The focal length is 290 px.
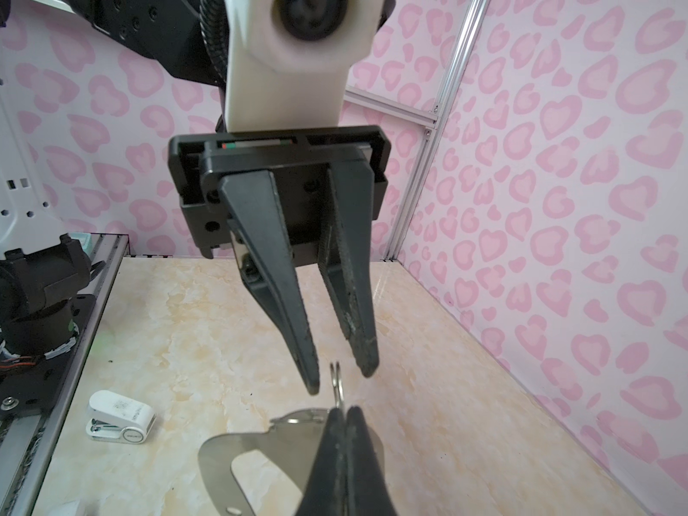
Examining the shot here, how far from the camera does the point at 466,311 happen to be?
0.731 metres

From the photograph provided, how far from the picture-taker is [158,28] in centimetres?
16.3

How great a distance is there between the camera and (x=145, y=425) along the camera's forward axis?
0.319 m

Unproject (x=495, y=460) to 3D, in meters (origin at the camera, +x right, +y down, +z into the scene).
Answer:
(0.220, 0.276, 0.419)

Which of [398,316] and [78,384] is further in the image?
[398,316]

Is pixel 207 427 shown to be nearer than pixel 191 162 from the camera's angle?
No

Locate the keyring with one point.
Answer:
(286, 439)

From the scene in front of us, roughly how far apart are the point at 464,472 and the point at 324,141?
1.468ft

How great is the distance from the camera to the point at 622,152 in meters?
0.481

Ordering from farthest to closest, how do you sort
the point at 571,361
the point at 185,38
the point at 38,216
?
the point at 571,361
the point at 38,216
the point at 185,38

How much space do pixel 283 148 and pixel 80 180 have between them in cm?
68.4

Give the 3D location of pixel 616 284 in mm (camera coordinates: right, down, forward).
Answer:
(453, 40, 480)

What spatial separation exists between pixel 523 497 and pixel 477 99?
75.4 cm

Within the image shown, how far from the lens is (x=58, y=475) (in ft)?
0.927

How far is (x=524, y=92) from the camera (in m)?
0.624

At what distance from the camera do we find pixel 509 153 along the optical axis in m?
0.650

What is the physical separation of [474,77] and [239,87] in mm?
811

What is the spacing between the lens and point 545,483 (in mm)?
409
